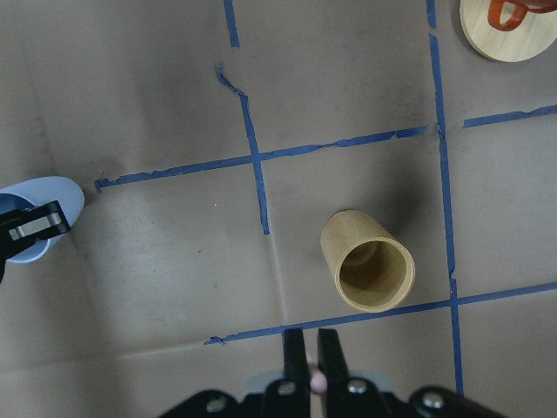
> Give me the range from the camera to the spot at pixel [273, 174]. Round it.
Roughly 51 cm.
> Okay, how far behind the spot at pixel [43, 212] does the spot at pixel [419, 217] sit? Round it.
Roughly 21 cm.
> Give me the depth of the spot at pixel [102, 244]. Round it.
Roughly 53 cm.
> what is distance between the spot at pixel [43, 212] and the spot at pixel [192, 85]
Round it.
Roughly 24 cm.
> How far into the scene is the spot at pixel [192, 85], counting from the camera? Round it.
Roughly 49 cm.
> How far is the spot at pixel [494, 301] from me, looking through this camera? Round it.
Roughly 56 cm.
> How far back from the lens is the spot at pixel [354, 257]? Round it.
Roughly 53 cm.
